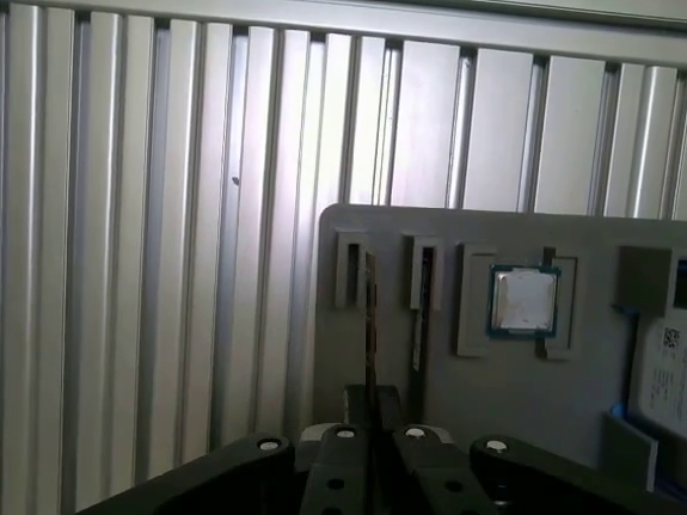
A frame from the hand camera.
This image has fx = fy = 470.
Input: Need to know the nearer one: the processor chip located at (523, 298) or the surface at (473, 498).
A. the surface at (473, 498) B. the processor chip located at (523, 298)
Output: A
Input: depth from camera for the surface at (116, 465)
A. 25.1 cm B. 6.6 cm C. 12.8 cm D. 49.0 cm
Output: A
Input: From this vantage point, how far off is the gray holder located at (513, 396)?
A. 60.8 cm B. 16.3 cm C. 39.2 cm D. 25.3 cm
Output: D
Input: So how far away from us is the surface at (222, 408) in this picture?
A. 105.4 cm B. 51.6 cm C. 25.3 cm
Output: C
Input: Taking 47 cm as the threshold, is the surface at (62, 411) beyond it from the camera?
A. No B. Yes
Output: A
